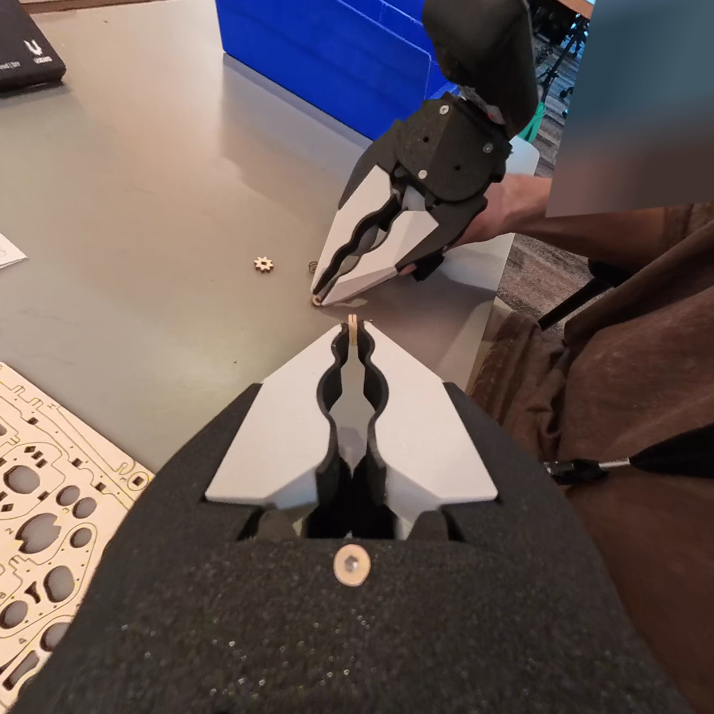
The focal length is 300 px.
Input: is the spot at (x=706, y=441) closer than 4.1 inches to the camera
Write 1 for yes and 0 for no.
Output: 0
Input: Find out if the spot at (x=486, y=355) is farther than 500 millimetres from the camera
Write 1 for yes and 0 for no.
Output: 0
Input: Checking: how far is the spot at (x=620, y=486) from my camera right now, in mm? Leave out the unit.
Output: 174
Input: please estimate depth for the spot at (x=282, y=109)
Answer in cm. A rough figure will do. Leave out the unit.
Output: 37
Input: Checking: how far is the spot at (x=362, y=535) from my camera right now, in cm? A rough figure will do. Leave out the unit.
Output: 18
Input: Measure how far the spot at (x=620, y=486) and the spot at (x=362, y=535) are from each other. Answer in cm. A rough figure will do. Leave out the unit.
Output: 15
